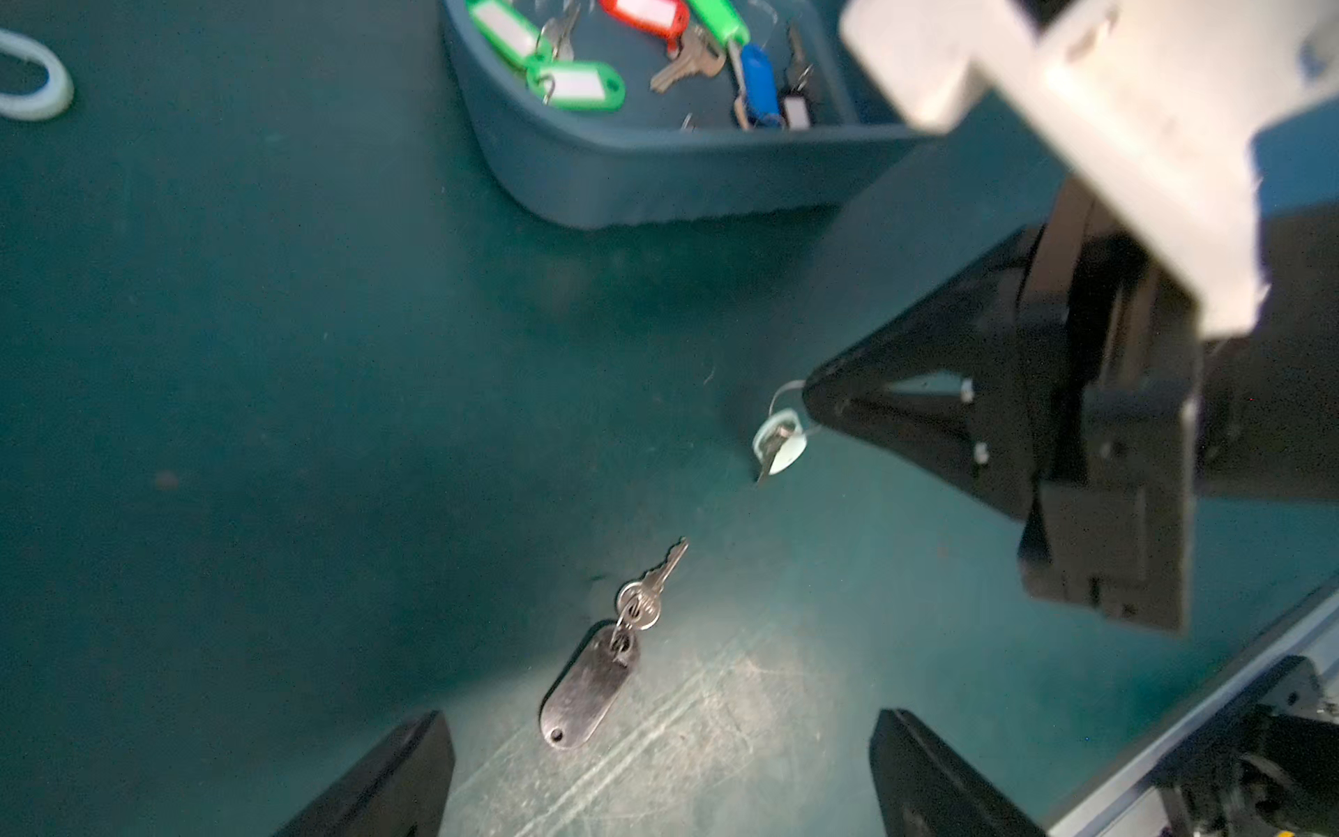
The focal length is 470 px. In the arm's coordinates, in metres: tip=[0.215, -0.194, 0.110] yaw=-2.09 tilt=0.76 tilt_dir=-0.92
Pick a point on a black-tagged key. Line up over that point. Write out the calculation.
Black-tagged key: pixel (590, 685)
Going straight down, the gripper lands at: (577, 637)
Error right in the image ≈ 0.006 m
Error up in the image ≈ -0.016 m
Image right, in the arm's axes = (cos(yaw), sin(yaw)) = (cos(-2.09), sin(-2.09)) = (-0.496, -0.868)
Image up, in the arm's axes = (-sin(yaw), cos(yaw)) = (0.868, -0.496)
Move = error right × image right + error up × image up = 0.006 × (-0.496, -0.868) + (-0.016) × (0.868, -0.496) = (-0.017, 0.003) m
New position = tip + move = (0.215, -0.194) + (-0.017, 0.003) = (0.198, -0.191) m
Length of the move = √((-0.017)² + 0.003²) = 0.017 m
Lined up before the move (within 0.02 m)? 0.017 < 0.02, so yes
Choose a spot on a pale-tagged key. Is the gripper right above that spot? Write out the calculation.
Pale-tagged key: pixel (780, 442)
Going straight down, the gripper lands at: (577, 637)
Error right in the image ≈ 0.085 m
Error up in the image ≈ 0.075 m
Image right, in the arm's axes = (cos(yaw), sin(yaw)) = (cos(-2.09), sin(-2.09)) = (-0.496, -0.868)
Image up, in the arm's axes = (-sin(yaw), cos(yaw)) = (0.868, -0.496)
Move = error right × image right + error up × image up = 0.085 × (-0.496, -0.868) + 0.075 × (0.868, -0.496) = (0.023, -0.111) m
New position = tip + move = (0.215, -0.194) + (0.023, -0.111) = (0.238, -0.305) m
Length of the move = √(0.023² + (-0.111)²) = 0.113 m
Lined up (within 0.02 m)? 0.113 ≥ 0.02, so no
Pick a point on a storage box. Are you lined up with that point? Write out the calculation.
Storage box: pixel (651, 173)
Going straight down, the gripper lands at: (577, 637)
Error right in the image ≈ 0.012 m
Error up in the image ≈ 0.157 m
Image right, in the arm's axes = (cos(yaw), sin(yaw)) = (cos(-2.09), sin(-2.09)) = (-0.496, -0.868)
Image up, in the arm's axes = (-sin(yaw), cos(yaw)) = (0.868, -0.496)
Move = error right × image right + error up × image up = 0.012 × (-0.496, -0.868) + 0.157 × (0.868, -0.496) = (0.130, -0.088) m
New position = tip + move = (0.215, -0.194) + (0.130, -0.088) = (0.345, -0.282) m
Length of the move = √(0.130² + (-0.088)²) = 0.157 m
Lined up (within 0.02 m)? 0.157 ≥ 0.02, so no
